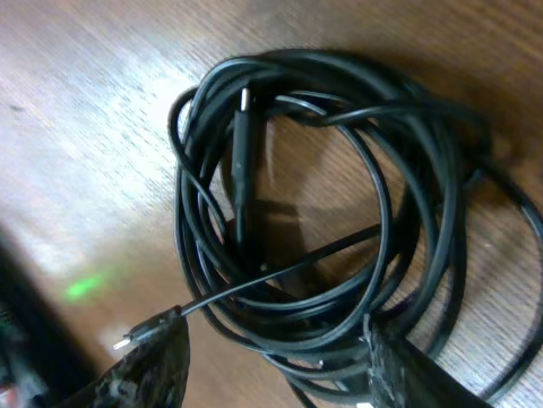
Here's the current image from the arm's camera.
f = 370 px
Where along the depth axis is point (x=493, y=355), counting from the camera?
around 113 millimetres
What depth would a depth sensor at the camera report for point (x=292, y=252)?
around 145 millimetres
What's the camera's distance to point (x=175, y=288)?
around 190 millimetres
Point (x=431, y=320) is how far from the camera?
around 120 millimetres
